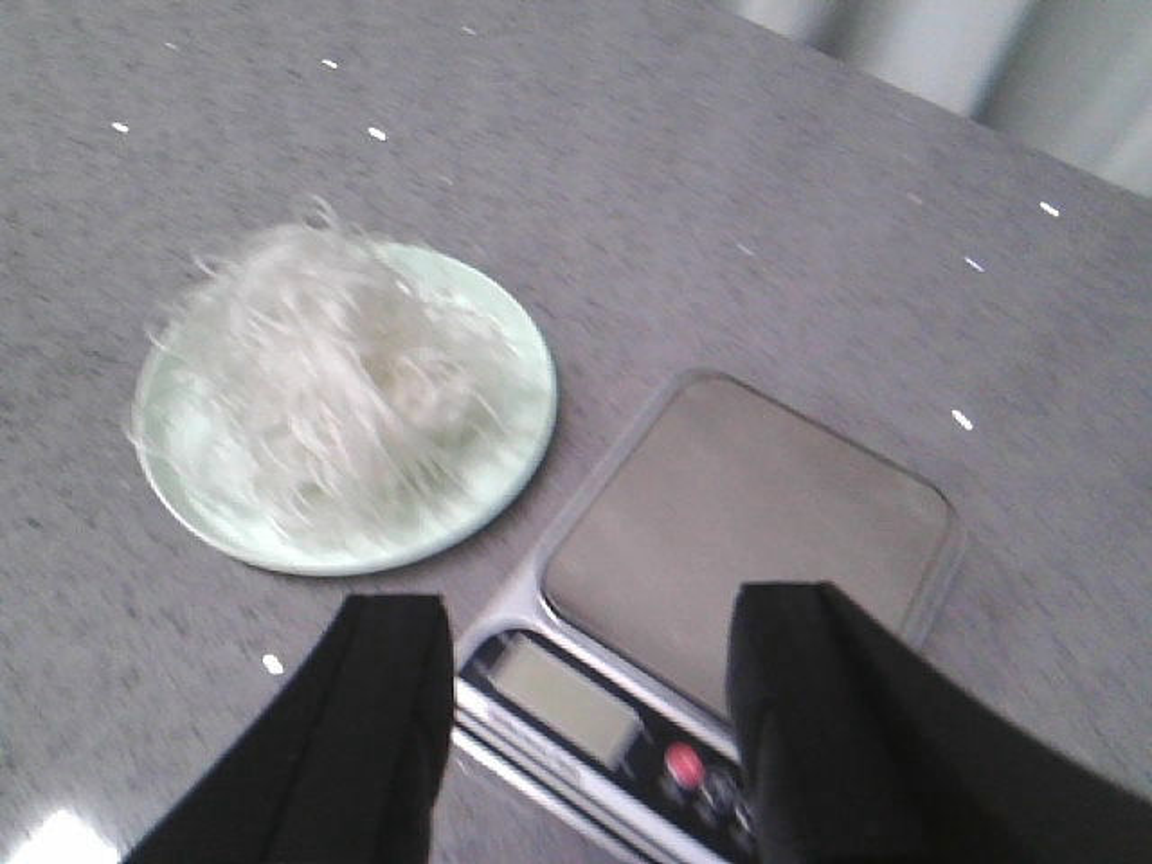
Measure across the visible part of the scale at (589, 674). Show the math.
True size: about 19.5 cm
Edges: (559, 814), (841, 438)
Size in pixels = sqrt((841 - 559)^2 + (814 - 438)^2) = 470 px
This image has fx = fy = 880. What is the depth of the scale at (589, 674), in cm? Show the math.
Distance = focal length * true size / size in pixels = 880 * 19.5 / 470 = 36.5 cm
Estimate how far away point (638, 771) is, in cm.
32.4
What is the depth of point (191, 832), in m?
0.070
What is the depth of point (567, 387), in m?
0.444
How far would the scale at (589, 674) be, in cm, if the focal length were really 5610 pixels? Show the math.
Distance = focal length * true size / size in pixels = 5610 * 19.5 / 470 = 232.8 cm
